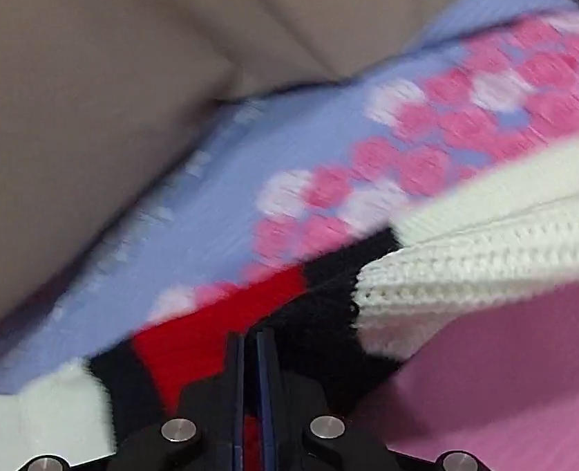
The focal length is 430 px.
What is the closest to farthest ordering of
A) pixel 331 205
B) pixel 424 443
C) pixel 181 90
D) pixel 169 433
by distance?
pixel 169 433 → pixel 424 443 → pixel 331 205 → pixel 181 90

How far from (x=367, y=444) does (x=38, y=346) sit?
362 millimetres

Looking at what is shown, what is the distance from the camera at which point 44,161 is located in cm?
29.3

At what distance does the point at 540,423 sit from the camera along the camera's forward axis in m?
0.116

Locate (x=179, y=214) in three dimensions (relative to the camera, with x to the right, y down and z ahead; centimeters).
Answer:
(-8.2, -1.6, 31.5)

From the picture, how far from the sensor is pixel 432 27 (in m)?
0.271

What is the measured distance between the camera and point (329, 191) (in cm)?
24.1

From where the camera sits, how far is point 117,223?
380mm

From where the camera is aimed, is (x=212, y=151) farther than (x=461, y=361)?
Yes

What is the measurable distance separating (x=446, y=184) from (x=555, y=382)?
11.0 cm

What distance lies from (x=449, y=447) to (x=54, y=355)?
31.1cm

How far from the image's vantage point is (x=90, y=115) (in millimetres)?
287

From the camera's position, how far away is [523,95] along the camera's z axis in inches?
7.92

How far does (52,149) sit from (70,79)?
61 millimetres

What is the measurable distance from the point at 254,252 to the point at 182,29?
6.66 inches

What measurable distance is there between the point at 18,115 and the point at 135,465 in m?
0.289

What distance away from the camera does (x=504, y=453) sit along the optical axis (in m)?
0.117

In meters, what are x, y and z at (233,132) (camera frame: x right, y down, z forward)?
(-0.043, -0.081, 0.326)

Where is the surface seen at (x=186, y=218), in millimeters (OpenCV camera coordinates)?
(-75, -12, 306)

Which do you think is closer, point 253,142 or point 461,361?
point 461,361

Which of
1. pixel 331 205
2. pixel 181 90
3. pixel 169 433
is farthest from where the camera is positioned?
pixel 181 90

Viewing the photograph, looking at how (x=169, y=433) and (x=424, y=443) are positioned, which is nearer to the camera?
(x=169, y=433)

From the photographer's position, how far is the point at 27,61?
0.781 feet
